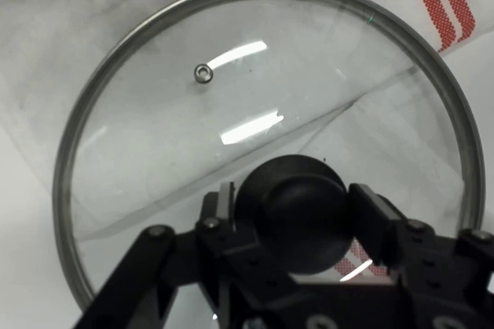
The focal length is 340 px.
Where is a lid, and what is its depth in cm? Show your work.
Location: (241, 82)
Edge pixels: (56, 168), (460, 89)
Size in pixels = sqrt((460 - 56)^2 + (168 - 89)^2) = 412 px
True size: about 24.0 cm
Depth = focal length * true size / size in pixels = 340 * 24.0 / 412 = 19.8 cm
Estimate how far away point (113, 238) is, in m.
0.204
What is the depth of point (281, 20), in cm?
20.1
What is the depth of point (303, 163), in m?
0.168
